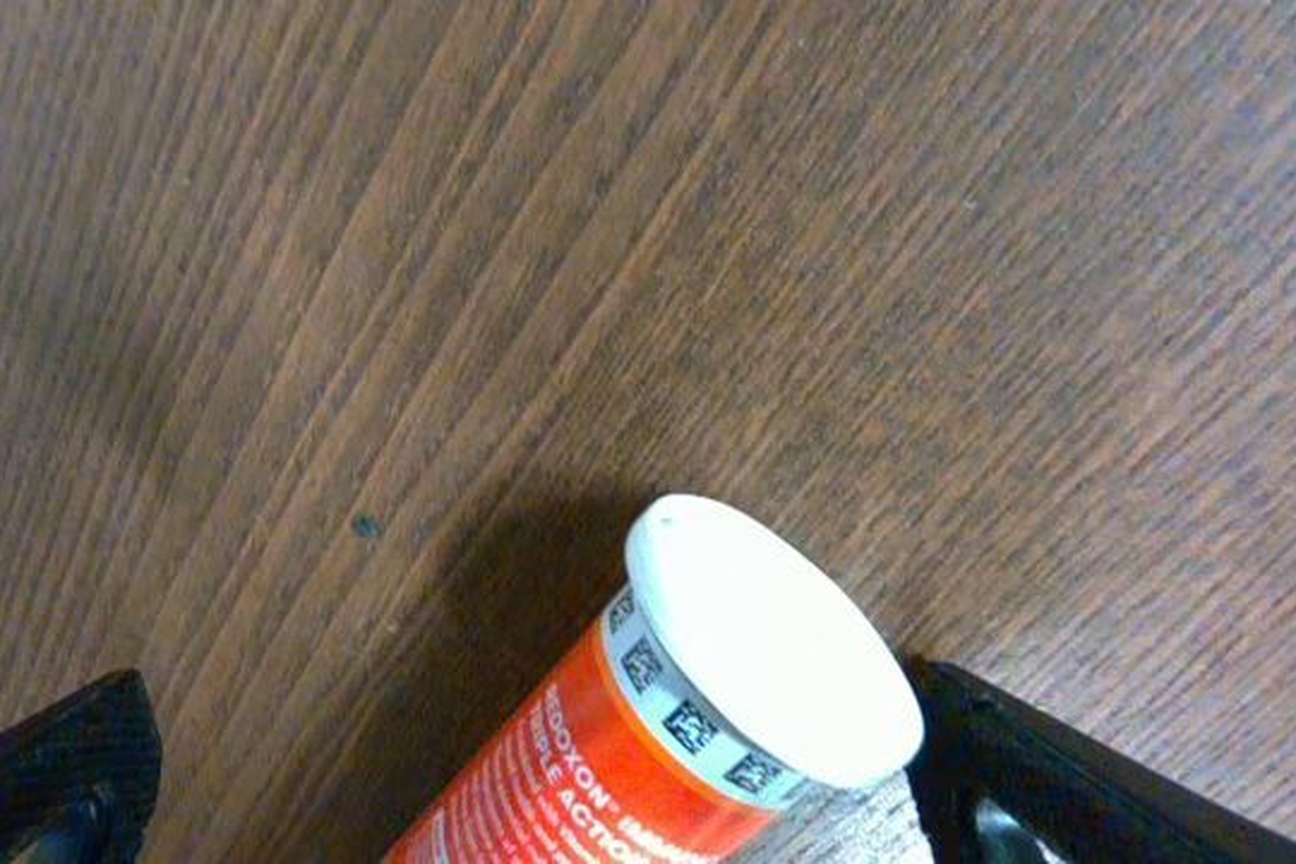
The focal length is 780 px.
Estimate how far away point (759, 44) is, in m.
0.085
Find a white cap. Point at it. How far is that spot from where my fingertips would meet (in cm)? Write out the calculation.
Where the fingertips would meet: at (531, 710), depth ≈ 9.5 cm
White cap: at (774, 646), depth ≈ 7.5 cm
Ahead = object depth − fingertip depth = 7.5 − 9.5 = -2.0 cm
Right of the fingertips ≈ 2.4 cm
Down from the fingertips ≈ -1.3 cm
Total distance = √(ahead² + right² + down²) = √((-2.0)² + 2.4² + (-1.3)²) = 3.4 cm
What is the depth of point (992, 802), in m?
0.079
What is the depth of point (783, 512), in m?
0.099
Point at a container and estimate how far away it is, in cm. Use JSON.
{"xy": [726, 697], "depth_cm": 7.0}
